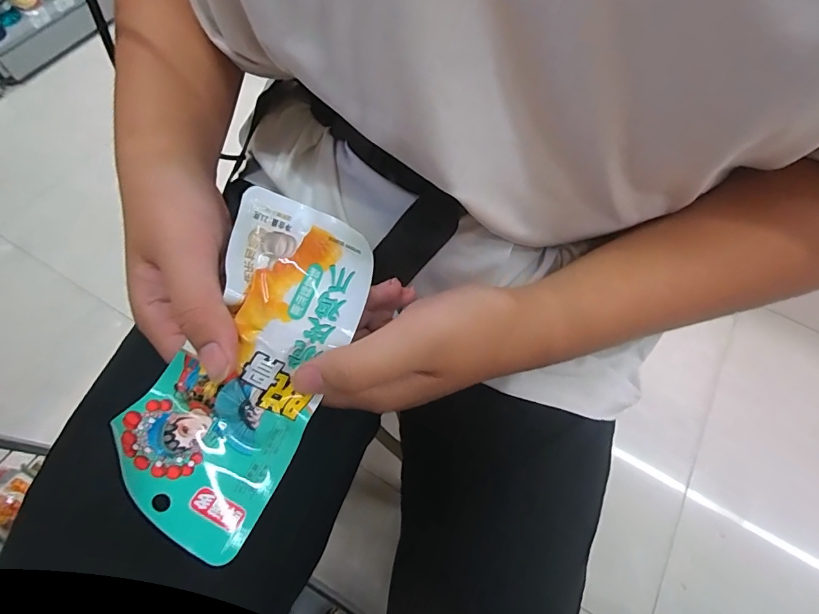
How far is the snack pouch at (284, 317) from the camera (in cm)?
21.6
